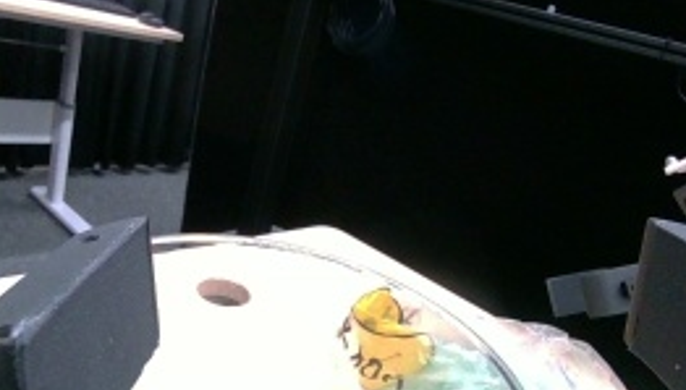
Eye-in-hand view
- I'd like the distance from the camera to the point at (276, 202). Answer in centimetres.
= 179
- Check: the point at (430, 111) nearer than 63 centimeters to camera?
= no
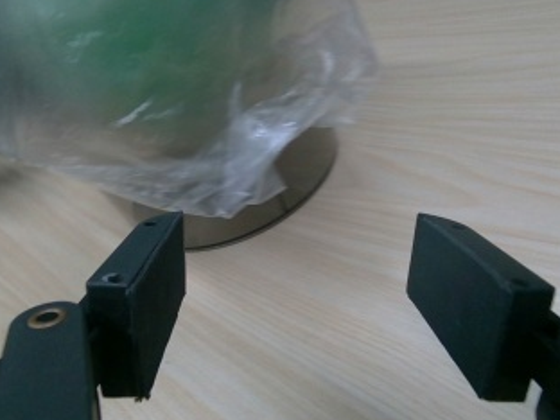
- I'd like the distance from the camera to the point at (528, 45). Answer in centimetres.
= 25
- Check: the point at (474, 245) nearer than 20 centimeters to camera?
= yes
